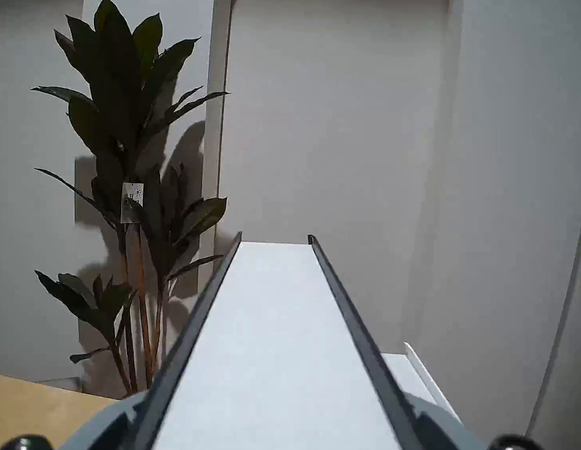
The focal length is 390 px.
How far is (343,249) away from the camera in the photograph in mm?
1499

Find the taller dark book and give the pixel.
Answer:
[275, 349]

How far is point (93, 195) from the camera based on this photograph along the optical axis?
4.157ft

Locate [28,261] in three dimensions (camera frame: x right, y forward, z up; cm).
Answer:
(-118.9, 162.4, -15.1)

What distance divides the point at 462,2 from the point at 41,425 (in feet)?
4.99

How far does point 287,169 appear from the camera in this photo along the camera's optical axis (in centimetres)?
148.7

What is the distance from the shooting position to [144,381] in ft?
4.57

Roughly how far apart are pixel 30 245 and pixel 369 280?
1.49 meters

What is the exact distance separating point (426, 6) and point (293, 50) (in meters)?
0.51

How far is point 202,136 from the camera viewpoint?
130.6 centimetres

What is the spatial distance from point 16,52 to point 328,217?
151.4 cm

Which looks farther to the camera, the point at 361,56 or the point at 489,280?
the point at 361,56

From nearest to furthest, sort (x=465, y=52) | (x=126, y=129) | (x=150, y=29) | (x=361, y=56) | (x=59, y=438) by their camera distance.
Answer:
(x=59, y=438), (x=150, y=29), (x=126, y=129), (x=465, y=52), (x=361, y=56)

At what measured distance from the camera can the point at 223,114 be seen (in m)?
1.49

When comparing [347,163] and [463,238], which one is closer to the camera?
[463,238]

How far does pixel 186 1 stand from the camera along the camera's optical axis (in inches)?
49.63

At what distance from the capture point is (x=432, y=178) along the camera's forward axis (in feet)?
4.51

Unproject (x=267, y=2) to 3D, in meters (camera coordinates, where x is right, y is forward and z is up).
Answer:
(-0.082, 1.427, 0.823)
